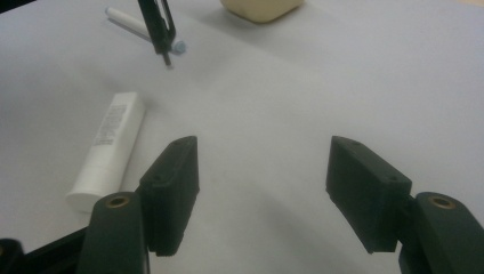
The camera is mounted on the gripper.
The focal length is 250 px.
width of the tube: 2.4 centimeters.
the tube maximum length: 8.9 centimeters.
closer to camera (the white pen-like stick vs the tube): The tube.
